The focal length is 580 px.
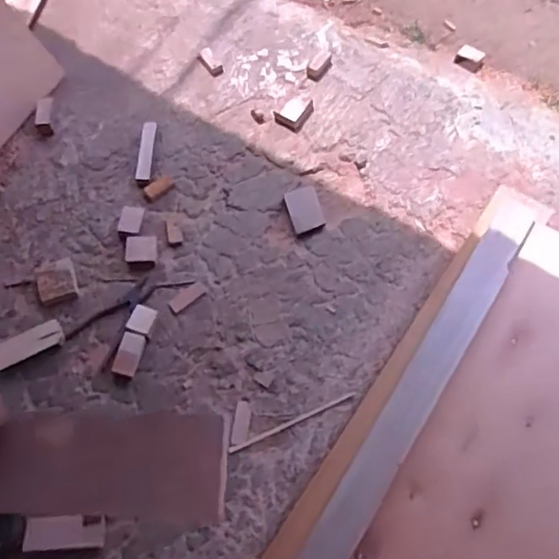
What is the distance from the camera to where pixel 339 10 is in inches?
65.11

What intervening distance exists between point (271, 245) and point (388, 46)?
2.259ft

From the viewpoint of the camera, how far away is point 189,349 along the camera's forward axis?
119.1 cm

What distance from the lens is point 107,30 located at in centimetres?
151.1

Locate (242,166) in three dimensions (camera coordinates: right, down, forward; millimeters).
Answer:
(-85, -266, 1349)

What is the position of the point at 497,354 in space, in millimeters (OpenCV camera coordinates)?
(397, 136, 1057)

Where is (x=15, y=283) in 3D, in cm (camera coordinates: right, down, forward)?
(-54.7, 0.4, 124.8)

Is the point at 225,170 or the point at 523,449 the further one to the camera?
the point at 225,170

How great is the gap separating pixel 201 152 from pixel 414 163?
496 mm

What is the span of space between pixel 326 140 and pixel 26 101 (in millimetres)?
696

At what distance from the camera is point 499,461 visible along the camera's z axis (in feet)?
3.285

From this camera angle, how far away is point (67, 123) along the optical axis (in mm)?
1394

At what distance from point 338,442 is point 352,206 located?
20.06 inches

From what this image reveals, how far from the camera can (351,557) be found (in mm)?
986

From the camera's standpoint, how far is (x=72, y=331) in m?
1.203

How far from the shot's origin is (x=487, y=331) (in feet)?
3.500

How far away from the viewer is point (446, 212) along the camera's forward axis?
126.3 centimetres

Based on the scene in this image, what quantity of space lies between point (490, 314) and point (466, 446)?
24.2cm

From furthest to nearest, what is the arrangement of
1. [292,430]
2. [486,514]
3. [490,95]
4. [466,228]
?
[490,95], [466,228], [292,430], [486,514]

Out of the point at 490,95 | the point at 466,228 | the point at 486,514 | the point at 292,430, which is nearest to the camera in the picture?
the point at 486,514

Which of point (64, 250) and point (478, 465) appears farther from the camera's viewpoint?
point (64, 250)

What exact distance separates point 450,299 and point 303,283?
0.306 metres

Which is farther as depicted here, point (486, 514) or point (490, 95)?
point (490, 95)
